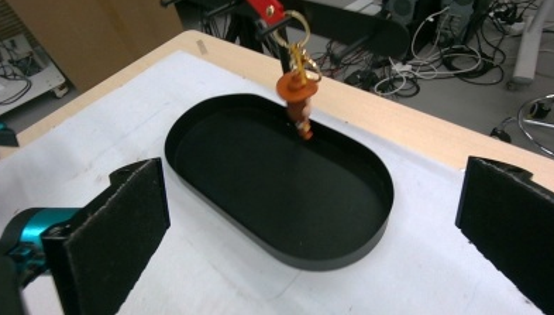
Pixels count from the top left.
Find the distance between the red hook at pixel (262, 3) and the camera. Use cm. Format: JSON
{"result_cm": 23.8}

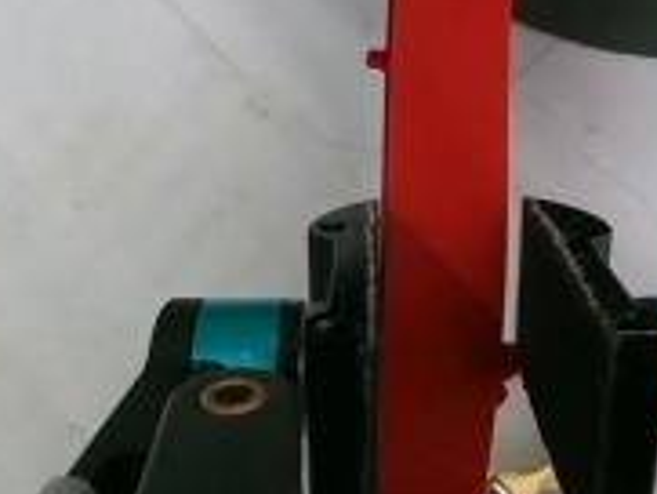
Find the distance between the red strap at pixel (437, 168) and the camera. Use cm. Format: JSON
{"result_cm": 8.2}

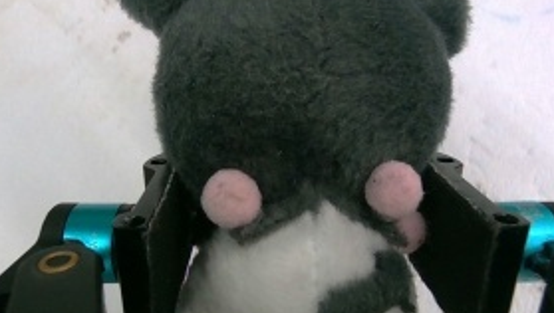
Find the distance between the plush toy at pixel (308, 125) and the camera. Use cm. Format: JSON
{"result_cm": 7.0}

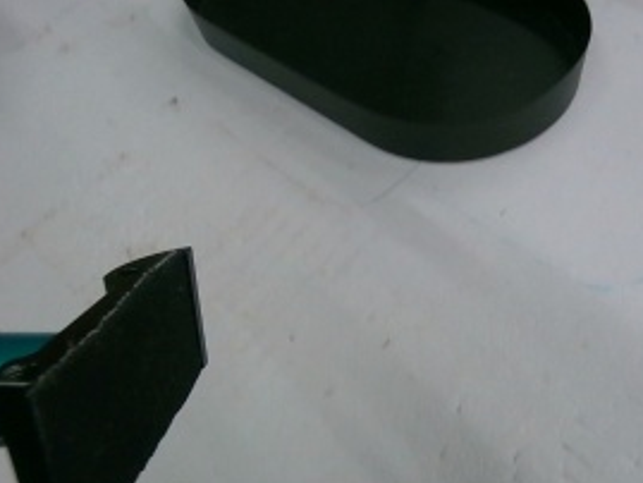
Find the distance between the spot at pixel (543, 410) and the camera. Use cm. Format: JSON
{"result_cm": 19.8}

